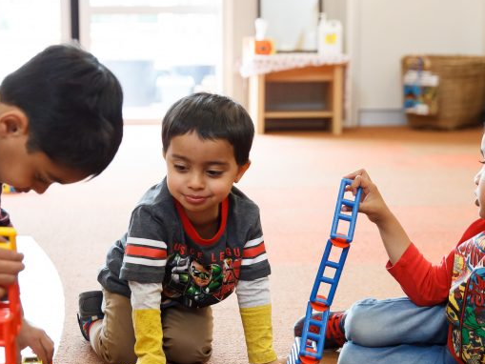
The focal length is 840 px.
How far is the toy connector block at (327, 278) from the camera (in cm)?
122.4
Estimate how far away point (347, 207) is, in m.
1.207
